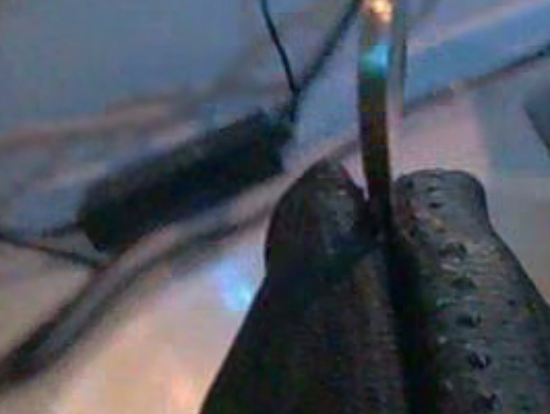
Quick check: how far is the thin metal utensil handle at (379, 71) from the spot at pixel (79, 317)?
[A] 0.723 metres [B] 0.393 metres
B
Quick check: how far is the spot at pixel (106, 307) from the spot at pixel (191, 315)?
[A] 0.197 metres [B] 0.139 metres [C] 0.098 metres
A
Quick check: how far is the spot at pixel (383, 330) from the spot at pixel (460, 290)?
0.008 metres
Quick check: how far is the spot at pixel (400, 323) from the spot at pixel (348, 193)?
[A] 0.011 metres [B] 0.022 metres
B
